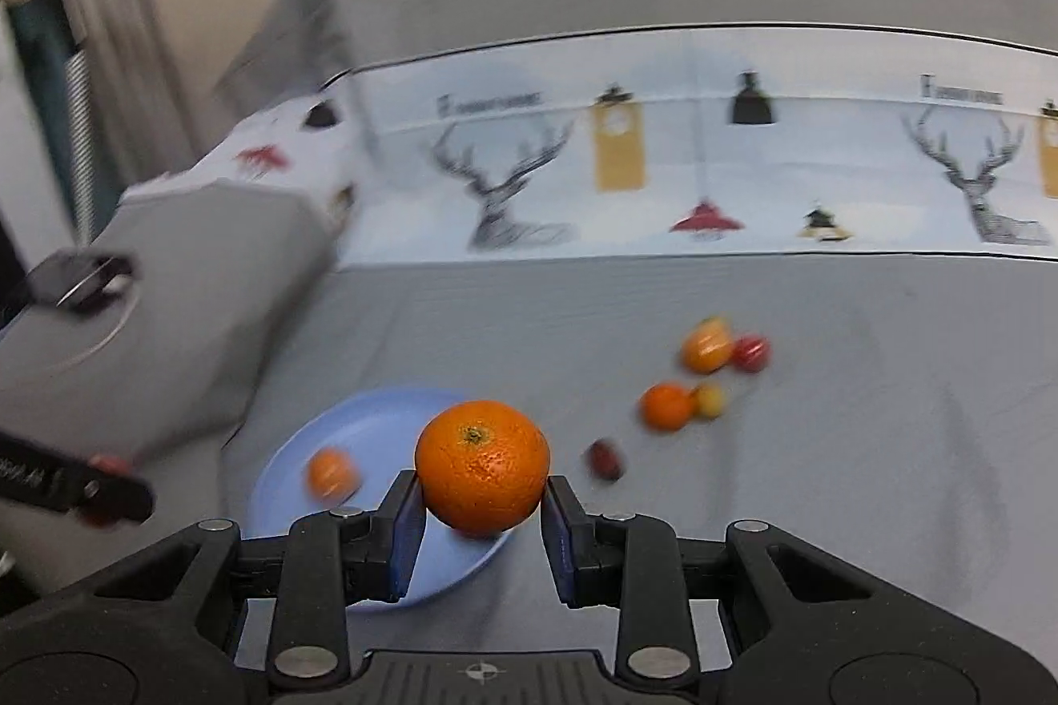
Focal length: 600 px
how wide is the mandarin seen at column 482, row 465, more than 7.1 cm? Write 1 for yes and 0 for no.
0

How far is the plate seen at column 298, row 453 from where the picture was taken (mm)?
451

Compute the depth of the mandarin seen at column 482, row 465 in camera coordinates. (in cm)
13.1

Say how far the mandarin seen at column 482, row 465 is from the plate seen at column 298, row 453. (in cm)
35.6

